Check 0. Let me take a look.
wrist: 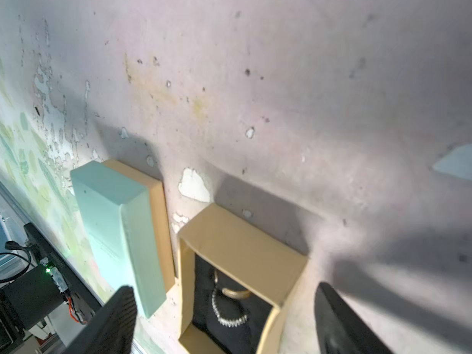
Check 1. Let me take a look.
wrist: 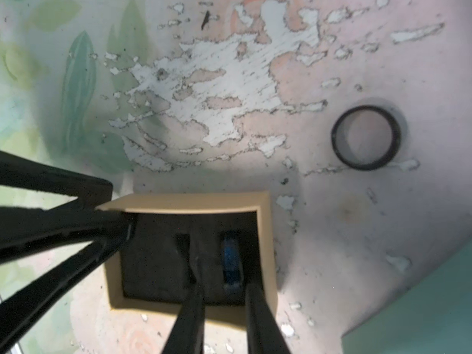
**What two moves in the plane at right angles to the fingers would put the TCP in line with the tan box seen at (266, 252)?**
Right 1.9 centimeters, then up 0.3 centimeters

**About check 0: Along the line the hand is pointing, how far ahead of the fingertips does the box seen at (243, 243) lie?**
Approximately 1.5 centimeters

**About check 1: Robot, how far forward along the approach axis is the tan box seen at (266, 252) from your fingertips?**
Approximately 1.6 centimeters

